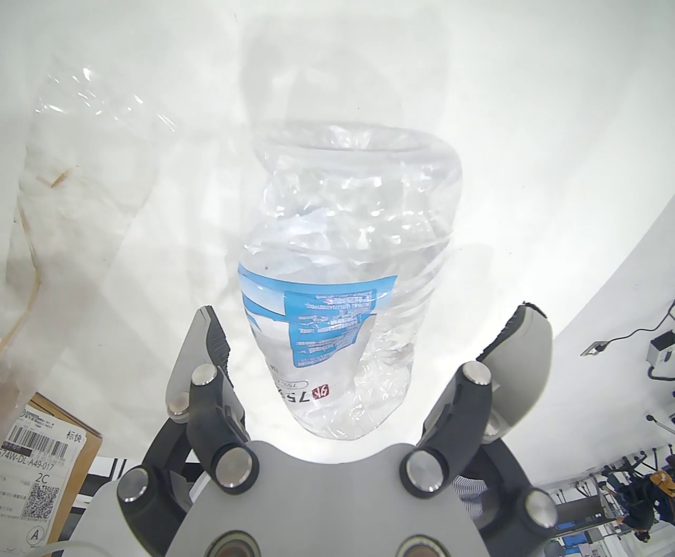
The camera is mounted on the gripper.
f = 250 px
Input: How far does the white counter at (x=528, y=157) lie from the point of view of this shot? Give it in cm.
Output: 10 centimetres, roughly.
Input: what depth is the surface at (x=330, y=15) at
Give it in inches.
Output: 3 inches.
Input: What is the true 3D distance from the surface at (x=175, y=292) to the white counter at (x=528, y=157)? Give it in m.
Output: ~0.19 metres
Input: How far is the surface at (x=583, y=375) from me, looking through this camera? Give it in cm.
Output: It's 125 centimetres away.
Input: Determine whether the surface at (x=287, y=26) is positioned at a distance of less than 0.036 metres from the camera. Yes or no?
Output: no
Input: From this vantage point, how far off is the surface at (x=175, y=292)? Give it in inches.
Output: The surface at (x=175, y=292) sits about 6 inches away.
